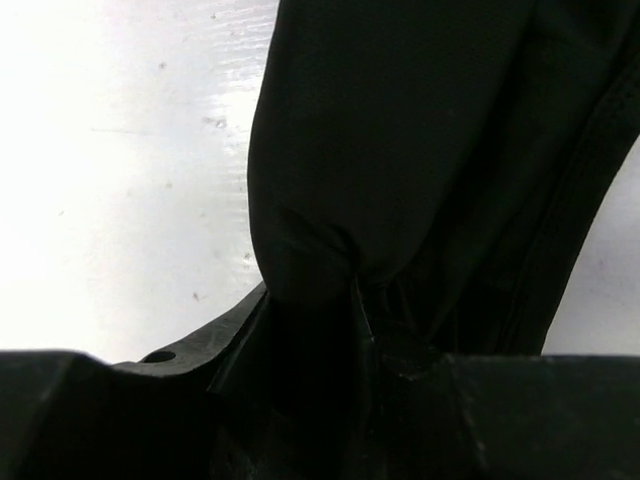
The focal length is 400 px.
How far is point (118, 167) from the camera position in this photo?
0.569 feet

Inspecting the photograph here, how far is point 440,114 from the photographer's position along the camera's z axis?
4.50 inches

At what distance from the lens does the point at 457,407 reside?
3.1 centimetres

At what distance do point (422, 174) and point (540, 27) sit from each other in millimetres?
54

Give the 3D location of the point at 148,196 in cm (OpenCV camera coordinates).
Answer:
(-7.4, -1.9, 17.3)

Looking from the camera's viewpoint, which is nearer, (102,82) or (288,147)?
(288,147)

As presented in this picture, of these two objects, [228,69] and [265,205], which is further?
[228,69]

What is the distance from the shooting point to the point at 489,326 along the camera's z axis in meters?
0.136

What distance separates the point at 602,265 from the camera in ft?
0.428

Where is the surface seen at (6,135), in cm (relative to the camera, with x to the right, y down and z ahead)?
(-14.6, -4.9, 18.6)

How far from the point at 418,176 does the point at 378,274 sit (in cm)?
3.2

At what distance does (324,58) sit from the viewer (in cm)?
11.0

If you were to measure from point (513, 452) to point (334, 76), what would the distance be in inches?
4.03

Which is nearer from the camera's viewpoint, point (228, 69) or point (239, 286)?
point (228, 69)

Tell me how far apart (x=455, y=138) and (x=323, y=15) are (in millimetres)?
51

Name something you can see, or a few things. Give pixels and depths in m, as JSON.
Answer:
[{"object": "black fabric", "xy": [422, 129], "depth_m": 0.115}]

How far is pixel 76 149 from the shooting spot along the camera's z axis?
0.177 meters

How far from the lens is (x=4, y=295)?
21.1cm
